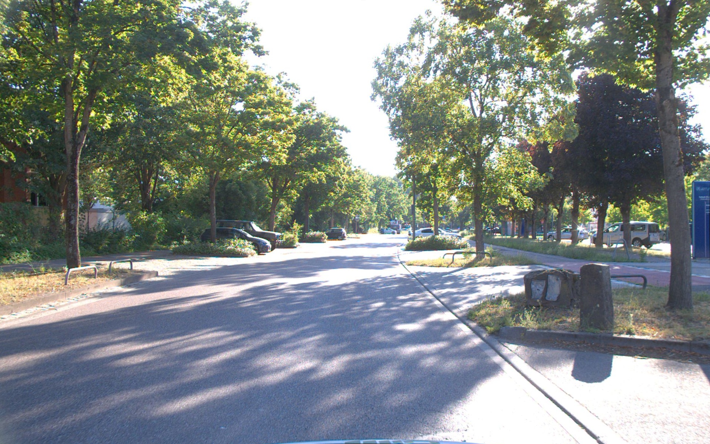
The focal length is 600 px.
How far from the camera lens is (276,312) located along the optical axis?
1037cm

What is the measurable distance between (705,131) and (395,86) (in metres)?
19.4

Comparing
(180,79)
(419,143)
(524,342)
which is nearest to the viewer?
(524,342)

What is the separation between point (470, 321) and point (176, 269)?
547 inches

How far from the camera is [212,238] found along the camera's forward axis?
108 feet

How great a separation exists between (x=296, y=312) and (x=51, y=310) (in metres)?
4.76

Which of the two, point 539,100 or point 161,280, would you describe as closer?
point 161,280

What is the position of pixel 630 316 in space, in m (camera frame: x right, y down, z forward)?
(3.80, 1.32, 8.43)

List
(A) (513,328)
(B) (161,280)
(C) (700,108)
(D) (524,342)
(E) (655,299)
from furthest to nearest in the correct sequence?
1. (C) (700,108)
2. (B) (161,280)
3. (E) (655,299)
4. (A) (513,328)
5. (D) (524,342)

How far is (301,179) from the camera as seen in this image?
5191 cm

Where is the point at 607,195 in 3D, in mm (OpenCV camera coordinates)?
(13854, -1220, 33616)

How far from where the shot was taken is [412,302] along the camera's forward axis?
38.8ft

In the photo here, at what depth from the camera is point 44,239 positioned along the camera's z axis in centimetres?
2718

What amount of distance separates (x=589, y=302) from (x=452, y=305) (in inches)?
139

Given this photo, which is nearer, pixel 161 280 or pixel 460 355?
pixel 460 355

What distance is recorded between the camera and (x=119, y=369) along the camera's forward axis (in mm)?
6246

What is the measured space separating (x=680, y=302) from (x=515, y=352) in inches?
146

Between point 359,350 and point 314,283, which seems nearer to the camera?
point 359,350

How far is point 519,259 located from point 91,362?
1894 centimetres

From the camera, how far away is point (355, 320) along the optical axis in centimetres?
939

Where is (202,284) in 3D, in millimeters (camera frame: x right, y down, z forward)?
(-4148, 1650, 15646)

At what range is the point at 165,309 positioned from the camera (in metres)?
10.9

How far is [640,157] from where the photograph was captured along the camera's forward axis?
3017 centimetres
